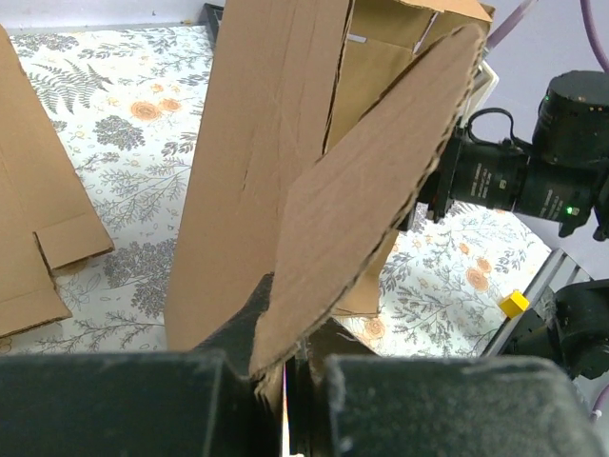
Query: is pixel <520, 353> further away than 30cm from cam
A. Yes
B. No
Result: A
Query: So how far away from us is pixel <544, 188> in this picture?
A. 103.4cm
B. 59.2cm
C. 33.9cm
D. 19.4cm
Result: C
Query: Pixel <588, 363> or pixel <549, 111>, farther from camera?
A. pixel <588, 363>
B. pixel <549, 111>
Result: A
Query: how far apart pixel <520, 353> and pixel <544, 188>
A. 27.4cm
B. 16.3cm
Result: A
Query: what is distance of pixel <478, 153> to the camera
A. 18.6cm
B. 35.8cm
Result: B
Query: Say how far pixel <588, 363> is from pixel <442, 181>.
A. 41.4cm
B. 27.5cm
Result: B
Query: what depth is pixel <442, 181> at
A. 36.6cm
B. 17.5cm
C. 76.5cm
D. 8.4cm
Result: A
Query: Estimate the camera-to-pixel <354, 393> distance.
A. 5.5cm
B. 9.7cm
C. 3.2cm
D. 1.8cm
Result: C
